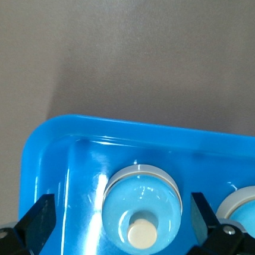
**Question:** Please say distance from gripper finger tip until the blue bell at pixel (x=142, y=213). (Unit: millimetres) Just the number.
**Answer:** 21

